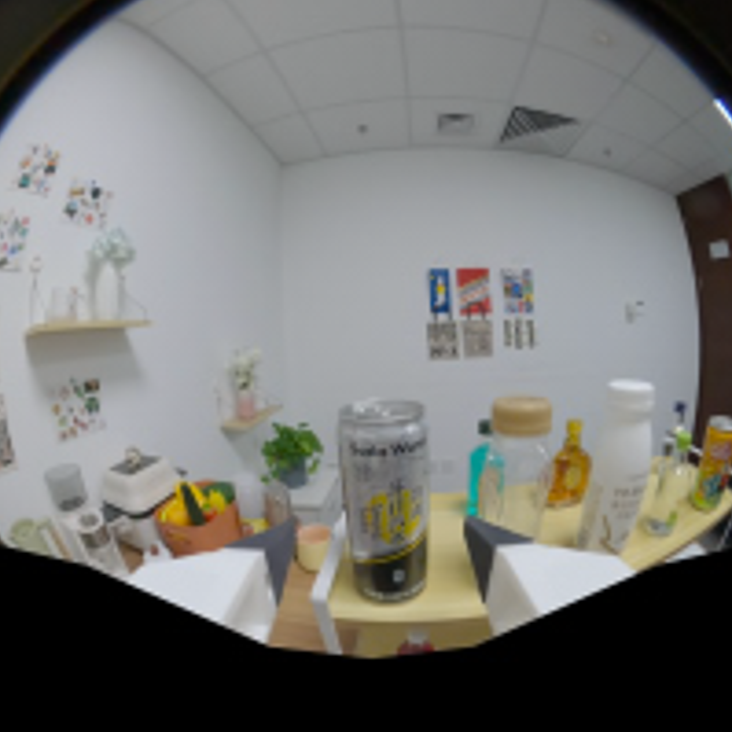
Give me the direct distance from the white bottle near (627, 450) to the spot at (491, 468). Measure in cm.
10.1 cm.
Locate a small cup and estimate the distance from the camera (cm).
(314, 546), 60.5 cm
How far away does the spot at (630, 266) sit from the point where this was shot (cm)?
167.8 cm.
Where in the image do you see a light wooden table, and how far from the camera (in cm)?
(443, 590), 18.9 cm
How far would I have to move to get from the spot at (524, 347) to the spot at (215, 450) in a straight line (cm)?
182.5 cm.
